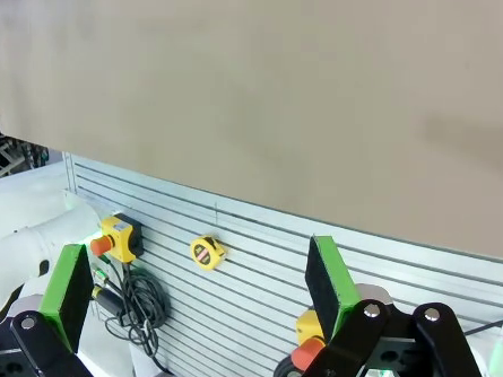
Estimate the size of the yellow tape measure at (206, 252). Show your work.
Physical size ≈ 5.9 cm
Opposite edges: (194, 240), (218, 264)
Size in the image = √((218 - 194)² + (264 - 240)²) = 34 px
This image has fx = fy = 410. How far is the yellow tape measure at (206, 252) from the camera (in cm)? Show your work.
Depth = focal length · physical size / size in the image = 410 · 5.9 / 34 = 71.1 cm
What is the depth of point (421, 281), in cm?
44.1
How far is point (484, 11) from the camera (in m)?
0.235
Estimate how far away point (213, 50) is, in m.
0.427
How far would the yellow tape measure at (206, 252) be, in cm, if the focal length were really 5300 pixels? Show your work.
Depth = focal length · physical size / size in the image = 5300 · 5.9 / 34 = 919.7 cm
